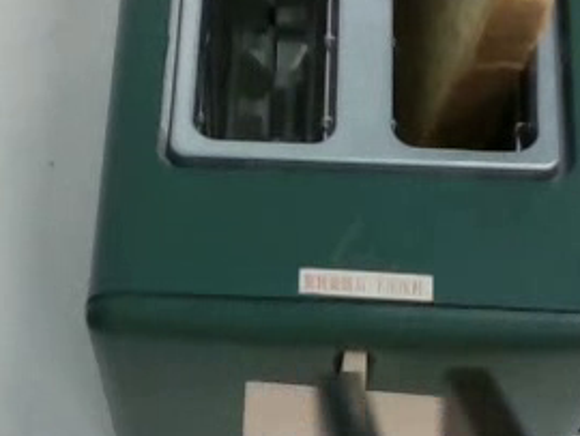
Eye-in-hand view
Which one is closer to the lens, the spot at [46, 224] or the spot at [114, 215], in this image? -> The spot at [114, 215].
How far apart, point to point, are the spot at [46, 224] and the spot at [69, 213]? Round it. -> 1 cm.
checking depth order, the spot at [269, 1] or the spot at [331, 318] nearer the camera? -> The spot at [331, 318].
